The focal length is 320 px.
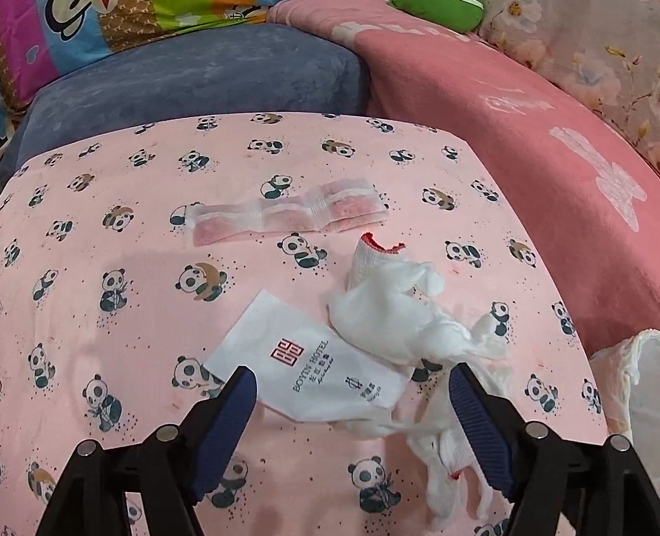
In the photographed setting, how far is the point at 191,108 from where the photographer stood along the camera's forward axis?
0.423 metres

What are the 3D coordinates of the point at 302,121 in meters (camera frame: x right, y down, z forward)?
(-0.034, -0.173, 0.342)

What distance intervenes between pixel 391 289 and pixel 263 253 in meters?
0.100

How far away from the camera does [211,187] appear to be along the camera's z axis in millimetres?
259

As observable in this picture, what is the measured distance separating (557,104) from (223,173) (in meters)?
0.755

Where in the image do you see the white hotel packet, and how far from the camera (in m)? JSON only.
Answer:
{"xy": [311, 375], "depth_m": 0.175}

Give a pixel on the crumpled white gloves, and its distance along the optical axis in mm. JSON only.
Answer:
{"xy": [398, 309], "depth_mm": 167}

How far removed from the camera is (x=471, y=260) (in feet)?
0.832

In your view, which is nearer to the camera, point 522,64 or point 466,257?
point 466,257

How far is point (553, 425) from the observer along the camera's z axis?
17.3 centimetres

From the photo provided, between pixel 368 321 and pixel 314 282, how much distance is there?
0.181ft

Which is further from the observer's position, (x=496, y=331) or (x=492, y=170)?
(x=492, y=170)

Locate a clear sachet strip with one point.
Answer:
[285,212]

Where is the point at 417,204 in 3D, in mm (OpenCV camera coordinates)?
(81, -60, 283)

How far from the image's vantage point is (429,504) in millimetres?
140

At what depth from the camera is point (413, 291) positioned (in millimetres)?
175

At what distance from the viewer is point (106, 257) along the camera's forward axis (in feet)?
0.679

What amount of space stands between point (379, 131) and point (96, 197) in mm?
323

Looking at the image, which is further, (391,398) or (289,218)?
(289,218)

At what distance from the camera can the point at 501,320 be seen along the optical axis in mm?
223

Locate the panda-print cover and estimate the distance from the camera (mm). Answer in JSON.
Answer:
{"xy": [91, 268], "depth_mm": 200}
